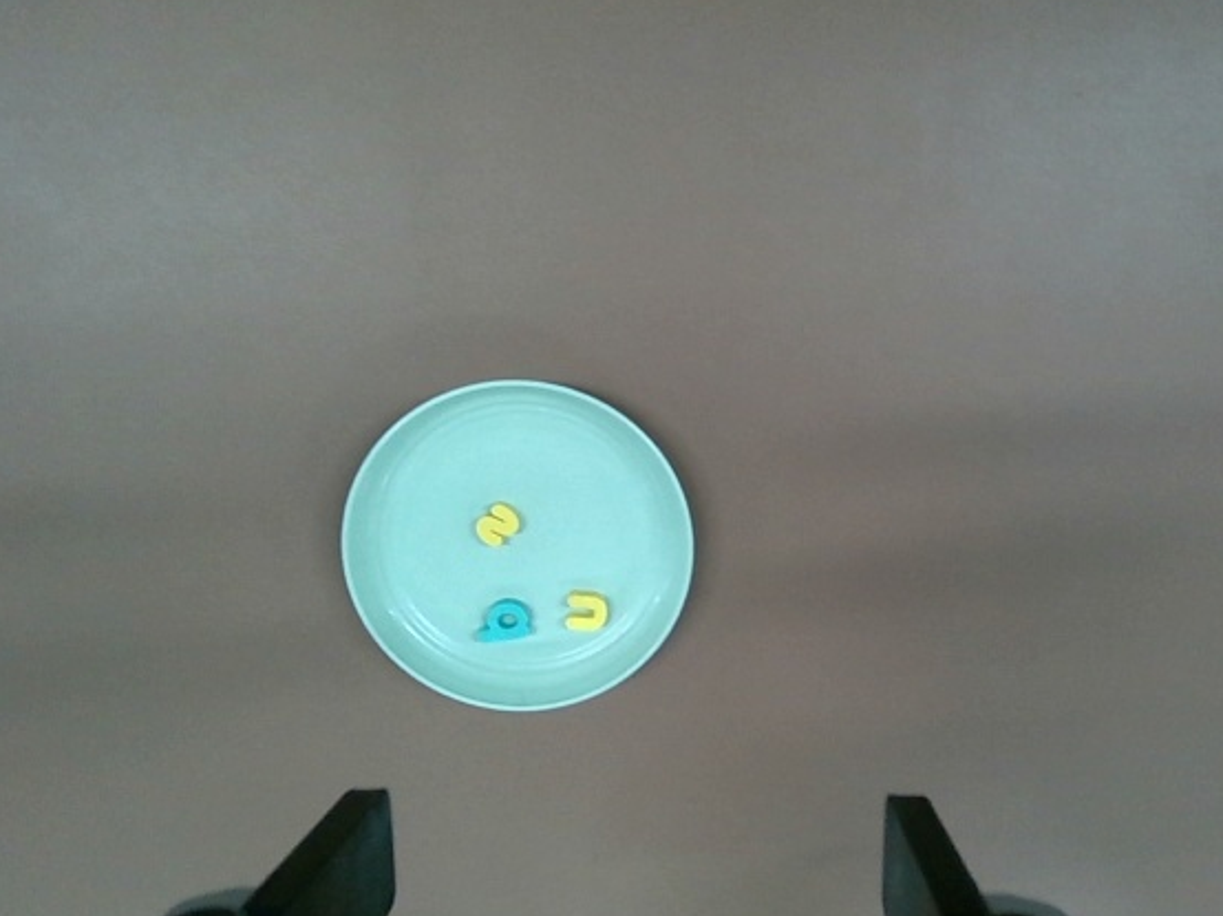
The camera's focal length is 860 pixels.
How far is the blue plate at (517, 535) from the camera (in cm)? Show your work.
Actual size ≈ 19.8 cm
Opposite edges: (343, 546), (692, 546)
Apparent size = 692 − 343 = 349 px
Depth = focal length × actual size / apparent size = 860 × 19.8 / 349 = 48.8 cm
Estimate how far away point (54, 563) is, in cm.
49.1
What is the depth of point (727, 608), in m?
0.536
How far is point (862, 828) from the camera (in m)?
0.585
